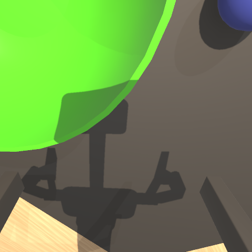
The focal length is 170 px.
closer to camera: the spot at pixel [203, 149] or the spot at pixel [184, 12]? spot at pixel [184, 12]
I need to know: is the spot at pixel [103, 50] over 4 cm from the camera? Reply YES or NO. YES
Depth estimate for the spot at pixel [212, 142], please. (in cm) 17.6
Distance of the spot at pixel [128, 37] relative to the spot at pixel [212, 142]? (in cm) 13.7
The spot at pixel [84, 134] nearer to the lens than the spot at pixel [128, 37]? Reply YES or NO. NO
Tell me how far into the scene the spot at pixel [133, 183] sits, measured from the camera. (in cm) 20.9
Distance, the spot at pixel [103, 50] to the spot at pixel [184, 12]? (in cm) 6.1
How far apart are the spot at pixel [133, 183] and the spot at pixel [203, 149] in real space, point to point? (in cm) 8.9
